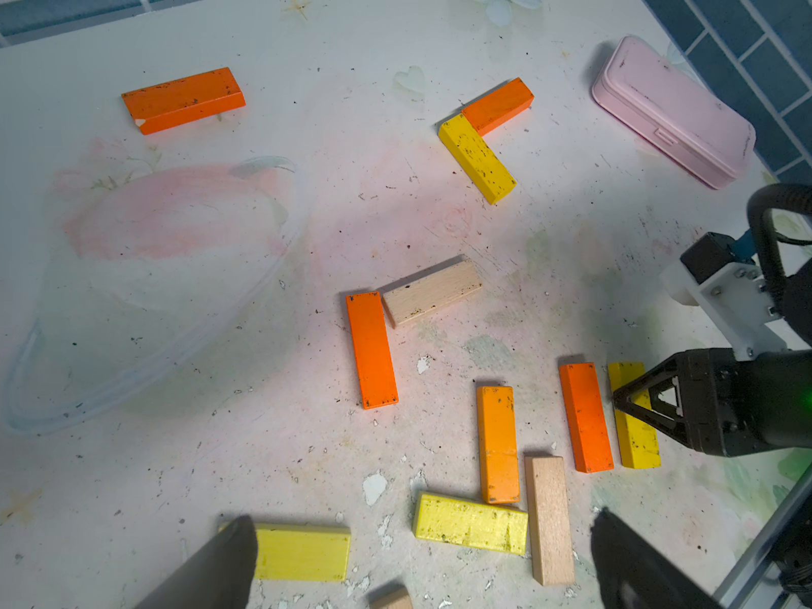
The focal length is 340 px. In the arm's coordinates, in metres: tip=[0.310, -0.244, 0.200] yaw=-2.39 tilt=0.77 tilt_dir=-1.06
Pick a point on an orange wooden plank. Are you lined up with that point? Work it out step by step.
Orange wooden plank: at (490, 110)
Where the gripper would land, going straight down: (372, 457)
Error right in the picture ≈ 0.107 m
Error up in the picture ≈ 0.312 m
Picture right, in the arm's axes = (cos(yaw), sin(yaw)) = (cos(-2.39), sin(-2.39)) = (-0.731, -0.683)
Picture up, in the arm's axes = (-sin(yaw), cos(yaw)) = (0.683, -0.731)
Move = error right * picture right + error up * picture up = 0.107 * (-0.731, -0.683) + 0.312 * (0.683, -0.731) = (0.135, -0.301) m
Target = tip + move = (0.310, -0.244) + (0.135, -0.301) = (0.445, -0.545) m
Length of the move = sqrt(0.135^2 + (-0.301)^2) = 0.330 m
Lined up (within 0.02 m)? 0.330 >= 0.02, so no
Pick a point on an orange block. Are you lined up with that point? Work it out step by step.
Orange block: at (168, 104)
Where the gripper would land, going straight down: (372, 457)
Error right in the picture ≈ -0.180 m
Error up in the picture ≈ 0.266 m
Picture right, in the arm's axes = (cos(yaw), sin(yaw)) = (cos(-2.39), sin(-2.39)) = (-0.731, -0.683)
Picture up, in the arm's axes = (-sin(yaw), cos(yaw)) = (0.683, -0.731)
Move = error right * picture right + error up * picture up = -0.180 * (-0.731, -0.683) + 0.266 * (0.683, -0.731) = (0.313, -0.072) m
Target = tip + move = (0.310, -0.244) + (0.313, -0.072) = (0.623, -0.316) m
Length of the move = sqrt(0.313^2 + (-0.072)^2) = 0.321 m
Lined up (within 0.02 m)? 0.321 >= 0.02, so no
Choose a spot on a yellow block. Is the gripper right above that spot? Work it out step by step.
Yellow block: at (459, 136)
Where the gripper would land, going straight down: (372, 457)
Error right in the picture ≈ 0.073 m
Error up in the picture ≈ 0.278 m
Picture right, in the arm's axes = (cos(yaw), sin(yaw)) = (cos(-2.39), sin(-2.39)) = (-0.731, -0.683)
Picture up, in the arm's axes = (-sin(yaw), cos(yaw)) = (0.683, -0.731)
Move = error right * picture right + error up * picture up = 0.073 * (-0.731, -0.683) + 0.278 * (0.683, -0.731) = (0.137, -0.253) m
Target = tip + move = (0.310, -0.244) + (0.137, -0.253) = (0.447, -0.497) m
Length of the move = sqrt(0.137^2 + (-0.253)^2) = 0.288 m
Lined up (within 0.02 m)? 0.288 >= 0.02, so no
